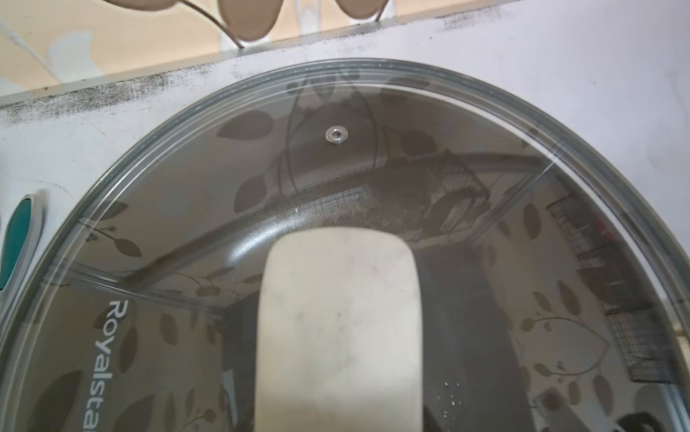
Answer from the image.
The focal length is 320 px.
- Is the camera closer to point (374,299) than to point (17,113)? (Y/N)
= Y
- Is the camera closer to point (645,28) than to point (23,344)? (Y/N)
= N
- Is the camera closer to point (77,12) than to point (388,17)? (Y/N)
= Y
- If you measured straight from point (17,113) to point (645,28) with a ruler, what would you get? Give it in centimeters. A rough figure will do. Leave out the unit.
= 66
- Depth to point (241,25), please. Give it in centimeters. A rough figure will do. Leave out the unit.
= 35
